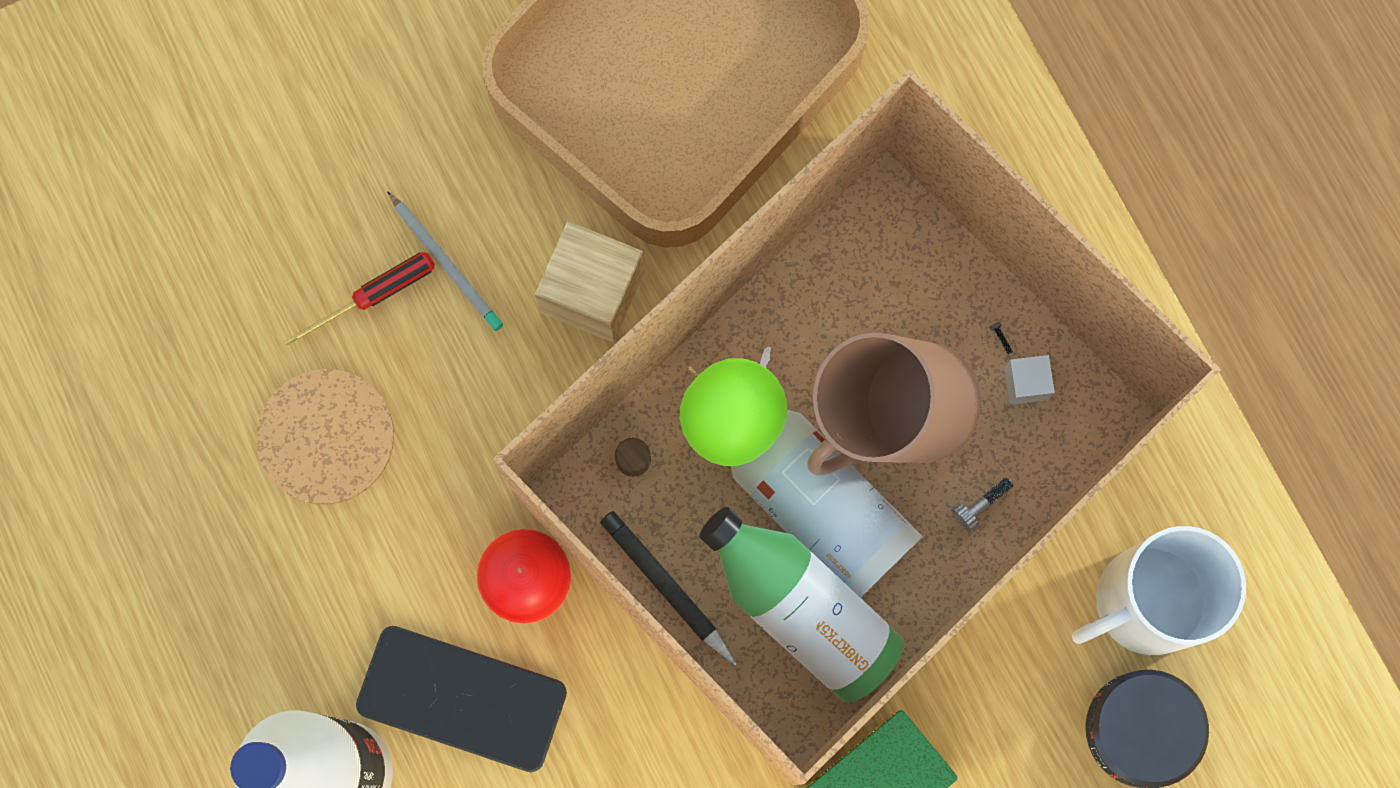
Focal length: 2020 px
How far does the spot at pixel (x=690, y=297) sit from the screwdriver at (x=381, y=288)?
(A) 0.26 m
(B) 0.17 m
(A)
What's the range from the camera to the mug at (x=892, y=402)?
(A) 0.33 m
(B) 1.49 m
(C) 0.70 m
(B)
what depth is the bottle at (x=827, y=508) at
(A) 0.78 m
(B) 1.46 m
(B)
